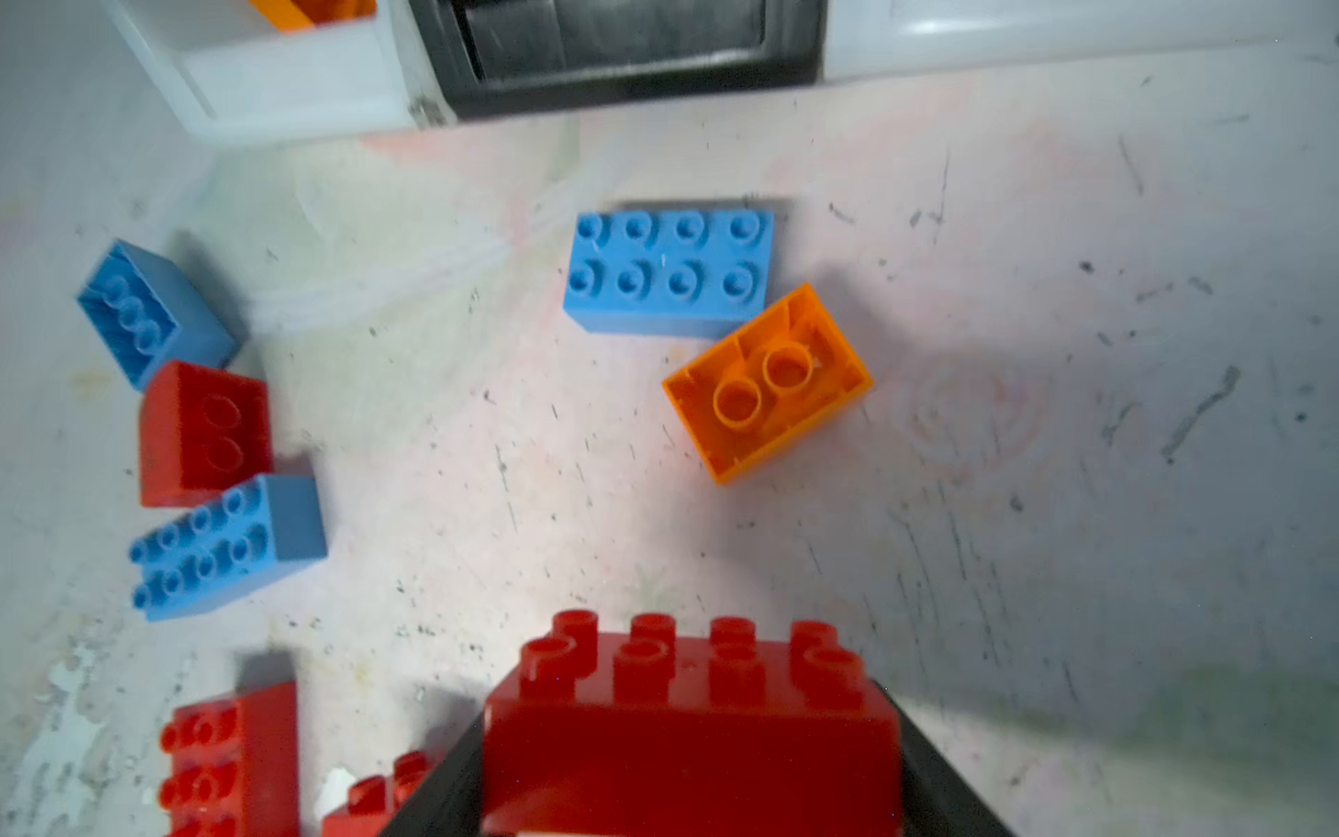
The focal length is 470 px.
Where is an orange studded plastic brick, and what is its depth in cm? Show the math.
Location: (783, 373)
Endpoints: (690, 436), (842, 334)
Size in pixels = sqrt((842 - 690)**2 + (436 - 334)**2) = 183 px
True size ~ 4.9 cm
Depth = focal length * true size / size in pixels = 470 * 4.9 / 183 = 12.6 cm
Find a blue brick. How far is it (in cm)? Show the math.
Location: (662, 271)
Endpoints: (569, 266), (767, 276)
Size in pixels = sqrt((767 - 569)**2 + (276 - 266)**2) = 198 px
True size ~ 6.1 cm
Depth = focal length * true size / size in pixels = 470 * 6.1 / 198 = 14.5 cm
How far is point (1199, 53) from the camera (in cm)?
13.6
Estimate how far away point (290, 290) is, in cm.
21.1
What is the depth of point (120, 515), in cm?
21.6
